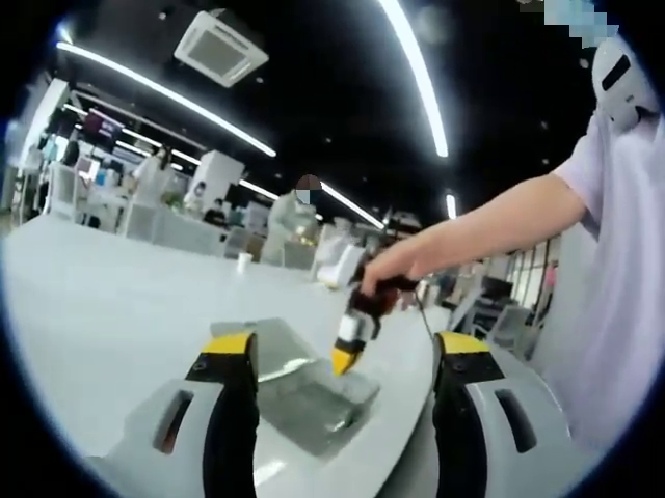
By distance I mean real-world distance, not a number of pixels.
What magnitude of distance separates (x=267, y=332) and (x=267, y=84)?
297.6 centimetres

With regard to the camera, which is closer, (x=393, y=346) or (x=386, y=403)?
(x=386, y=403)

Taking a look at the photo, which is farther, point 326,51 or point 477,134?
point 477,134

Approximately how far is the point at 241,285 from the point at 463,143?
3.115m

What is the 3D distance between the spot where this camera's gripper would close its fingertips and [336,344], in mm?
175

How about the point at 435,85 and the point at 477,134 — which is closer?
the point at 435,85

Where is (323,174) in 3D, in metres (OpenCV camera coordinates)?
(-0.380, -1.465, 4.788)

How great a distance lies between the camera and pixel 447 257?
0.241m

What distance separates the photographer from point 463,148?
103.35 inches

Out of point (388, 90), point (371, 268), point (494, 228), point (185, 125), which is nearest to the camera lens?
point (494, 228)

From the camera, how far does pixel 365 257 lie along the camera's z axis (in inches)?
12.02

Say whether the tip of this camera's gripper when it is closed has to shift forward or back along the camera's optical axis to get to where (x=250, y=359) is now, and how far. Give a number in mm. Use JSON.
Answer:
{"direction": "back", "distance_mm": 41}

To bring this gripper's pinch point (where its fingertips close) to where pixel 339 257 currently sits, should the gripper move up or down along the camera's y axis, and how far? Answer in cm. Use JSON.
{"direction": "up", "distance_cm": 2.6}

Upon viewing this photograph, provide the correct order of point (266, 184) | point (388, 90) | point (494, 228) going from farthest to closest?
point (266, 184)
point (388, 90)
point (494, 228)

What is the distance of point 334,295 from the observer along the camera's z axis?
1155 mm

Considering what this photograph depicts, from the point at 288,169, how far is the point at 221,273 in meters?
4.450

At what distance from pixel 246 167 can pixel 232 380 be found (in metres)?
5.879

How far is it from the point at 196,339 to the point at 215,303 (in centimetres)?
21.6

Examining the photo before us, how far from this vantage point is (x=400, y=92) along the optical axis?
2.029m

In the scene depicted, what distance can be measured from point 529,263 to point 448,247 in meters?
6.434

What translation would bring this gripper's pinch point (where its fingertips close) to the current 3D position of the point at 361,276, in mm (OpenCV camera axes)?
(30, -1, 176)

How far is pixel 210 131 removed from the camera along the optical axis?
378.9 centimetres

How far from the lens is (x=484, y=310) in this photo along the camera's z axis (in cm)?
231.8

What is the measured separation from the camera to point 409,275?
0.272 m

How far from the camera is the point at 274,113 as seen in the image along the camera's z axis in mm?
2873

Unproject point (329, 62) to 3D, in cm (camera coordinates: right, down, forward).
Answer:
(-11.4, -187.3, 177.1)

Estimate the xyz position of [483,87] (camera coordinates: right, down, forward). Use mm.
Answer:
(1446, -1546, 1470)
